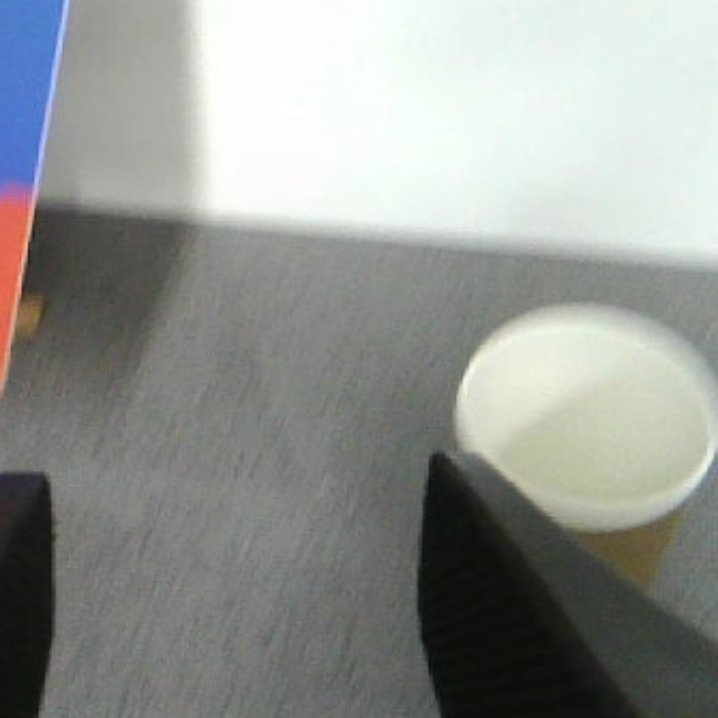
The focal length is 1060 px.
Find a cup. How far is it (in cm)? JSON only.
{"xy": [586, 401], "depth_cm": 41.8}
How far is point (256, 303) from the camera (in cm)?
61.9
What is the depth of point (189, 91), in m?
0.632
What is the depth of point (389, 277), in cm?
61.5
